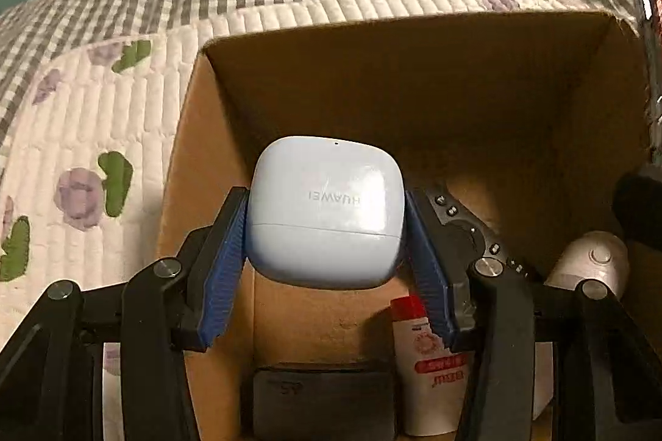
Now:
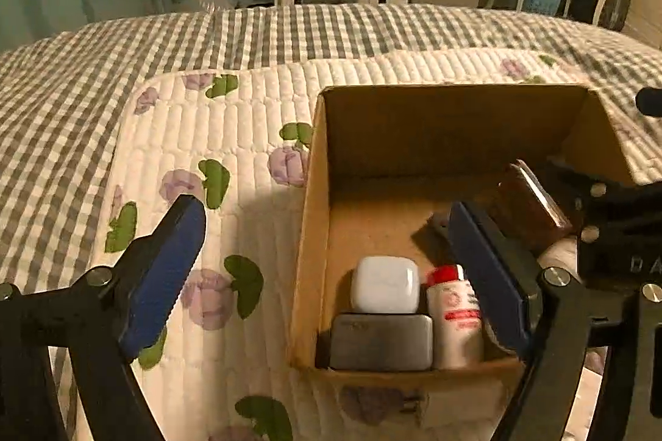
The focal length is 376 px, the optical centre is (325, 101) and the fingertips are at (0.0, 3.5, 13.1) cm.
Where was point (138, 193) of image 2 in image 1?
[31, 204]
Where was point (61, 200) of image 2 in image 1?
out of view
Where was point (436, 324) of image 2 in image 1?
[401, 381]
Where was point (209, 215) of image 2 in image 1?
[109, 226]
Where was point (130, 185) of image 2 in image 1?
[23, 195]
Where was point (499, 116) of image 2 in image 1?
[483, 60]
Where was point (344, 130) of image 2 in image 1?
[253, 97]
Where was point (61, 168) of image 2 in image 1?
out of view
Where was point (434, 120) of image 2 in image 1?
[384, 72]
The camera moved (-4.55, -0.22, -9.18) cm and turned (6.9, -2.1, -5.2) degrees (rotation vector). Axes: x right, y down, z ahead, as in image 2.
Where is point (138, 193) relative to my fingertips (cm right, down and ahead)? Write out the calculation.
Same point in image 1: (31, 204)
Lens distortion: too large to triangulate
Estimated depth: about 28.7 cm
Right of the camera: about -16.1 cm
Down from the camera: about 7.9 cm
From the fingertips = (right, down, depth) - fingertips = (-16.1, 7.9, 28.7) - (0.0, 3.5, 13.1) = (-16.1, 4.4, 15.6) cm
Would closing now pinch that exact spot? no
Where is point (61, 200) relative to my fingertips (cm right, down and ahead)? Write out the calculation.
Same point in image 1: out of view, so can't triangulate
Estimated depth: about 23.9 cm
Right of the camera: about -21.2 cm
Down from the camera: about 8.0 cm
From the fingertips = (right, down, depth) - fingertips = (-21.2, 8.0, 23.9) - (0.0, 3.5, 13.1) = (-21.2, 4.5, 10.8) cm
Would closing now pinch that exact spot? no
